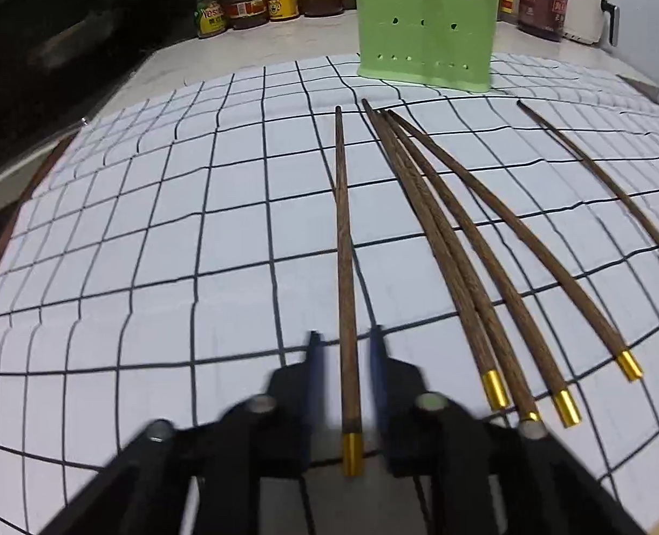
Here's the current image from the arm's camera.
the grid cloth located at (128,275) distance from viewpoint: 16.3 cm
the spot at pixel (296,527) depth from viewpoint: 8.9 cm
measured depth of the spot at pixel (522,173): 19.0 cm
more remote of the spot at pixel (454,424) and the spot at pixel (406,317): the spot at pixel (406,317)
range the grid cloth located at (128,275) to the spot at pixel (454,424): 17.4 cm
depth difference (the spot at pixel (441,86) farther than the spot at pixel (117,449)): 17.4 cm
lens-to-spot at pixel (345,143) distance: 22.1 cm
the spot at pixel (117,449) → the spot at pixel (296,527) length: 8.2 cm
